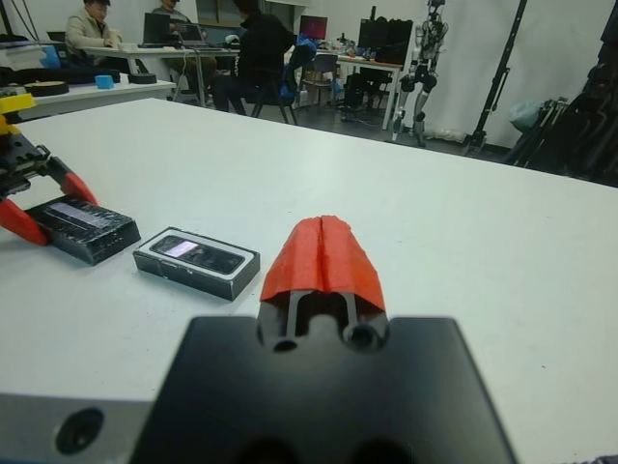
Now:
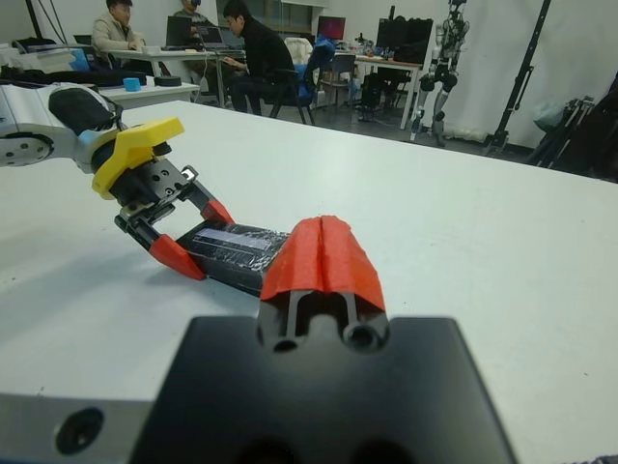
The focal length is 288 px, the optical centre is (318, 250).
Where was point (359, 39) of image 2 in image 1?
[341, 39]
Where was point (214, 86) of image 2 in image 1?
[195, 84]
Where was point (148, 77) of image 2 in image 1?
[122, 75]
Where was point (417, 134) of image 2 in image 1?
[399, 135]
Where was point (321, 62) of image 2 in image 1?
[302, 61]
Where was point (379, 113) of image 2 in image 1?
[361, 113]
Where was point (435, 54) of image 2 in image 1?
[415, 55]
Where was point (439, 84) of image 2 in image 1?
[419, 85]
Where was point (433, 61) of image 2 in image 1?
[413, 62]
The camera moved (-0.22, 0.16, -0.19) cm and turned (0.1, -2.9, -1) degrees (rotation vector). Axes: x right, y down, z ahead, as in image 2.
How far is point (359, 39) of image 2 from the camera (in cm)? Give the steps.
Same point in image 1: (341, 39)
Lens distortion: small
Without the rotation = (341, 39) rotated by (-0.1, 2.9, 1) degrees = (359, 39)
Parallax in x = 359 − 359 = 0 px, too small to triangulate
Depth ≈ 340.8 cm
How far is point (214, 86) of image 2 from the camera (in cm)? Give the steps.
Same point in image 1: (195, 84)
Lens distortion: small
Without the rotation = (195, 84) rotated by (-0.1, 2.9, 1) degrees = (215, 86)
Parallax in x = 215 − 214 = 1 px, too small to triangulate
Depth ≈ 309.7 cm
